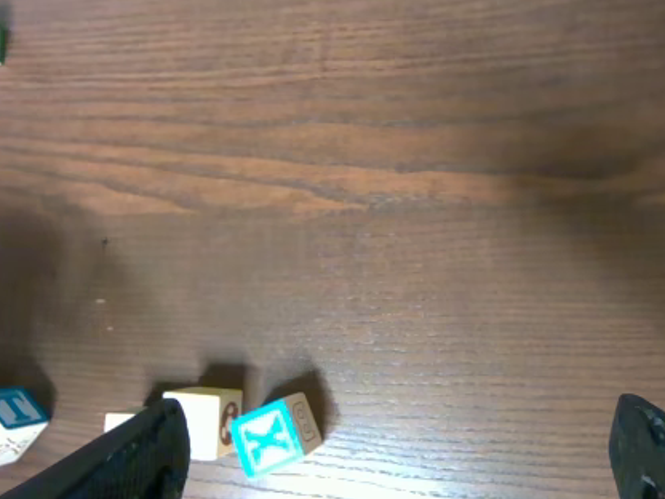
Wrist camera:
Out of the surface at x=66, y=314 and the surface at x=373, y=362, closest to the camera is the surface at x=373, y=362.
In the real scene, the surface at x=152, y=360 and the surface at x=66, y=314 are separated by 65 millimeters, point to point.
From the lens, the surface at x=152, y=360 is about 305 millimeters away.
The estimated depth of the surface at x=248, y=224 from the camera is 303 millimeters.
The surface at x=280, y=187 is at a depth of 301 millimeters.
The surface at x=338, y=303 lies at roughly 281 millimeters from the camera.
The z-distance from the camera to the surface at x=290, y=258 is 292 millimeters.
